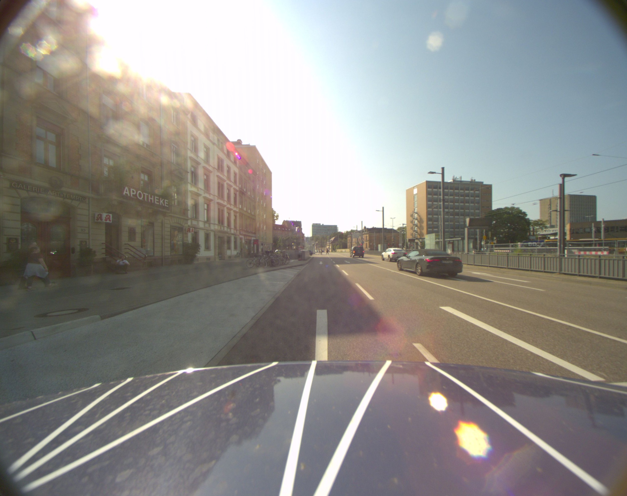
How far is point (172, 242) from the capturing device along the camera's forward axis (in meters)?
20.3

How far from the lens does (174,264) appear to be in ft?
65.6

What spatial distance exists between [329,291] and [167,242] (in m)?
16.8

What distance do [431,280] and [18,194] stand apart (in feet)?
62.3

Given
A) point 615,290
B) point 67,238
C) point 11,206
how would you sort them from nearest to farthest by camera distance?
point 615,290 → point 11,206 → point 67,238

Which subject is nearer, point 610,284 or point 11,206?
point 610,284

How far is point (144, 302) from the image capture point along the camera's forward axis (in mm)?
6505

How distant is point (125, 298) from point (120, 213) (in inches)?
420

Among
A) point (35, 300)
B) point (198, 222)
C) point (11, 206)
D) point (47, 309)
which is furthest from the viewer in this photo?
point (198, 222)

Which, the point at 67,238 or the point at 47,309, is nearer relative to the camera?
the point at 47,309

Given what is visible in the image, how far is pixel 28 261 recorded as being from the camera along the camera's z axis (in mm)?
7916

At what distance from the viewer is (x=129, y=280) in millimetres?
11521

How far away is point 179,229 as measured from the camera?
20808mm

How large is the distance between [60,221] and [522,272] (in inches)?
971

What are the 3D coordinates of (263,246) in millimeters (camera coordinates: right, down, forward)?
(-11830, -999, 51012)

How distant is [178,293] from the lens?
787 cm

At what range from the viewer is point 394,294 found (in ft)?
25.0

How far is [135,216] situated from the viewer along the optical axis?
51.5 feet

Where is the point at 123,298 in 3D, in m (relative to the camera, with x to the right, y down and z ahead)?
(-6.24, 1.56, 7.16)

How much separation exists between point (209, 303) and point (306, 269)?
36.9 ft

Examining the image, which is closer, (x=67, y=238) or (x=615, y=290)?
(x=615, y=290)

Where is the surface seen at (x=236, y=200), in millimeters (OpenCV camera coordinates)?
(-12409, -7907, 35089)

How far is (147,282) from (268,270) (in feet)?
22.4
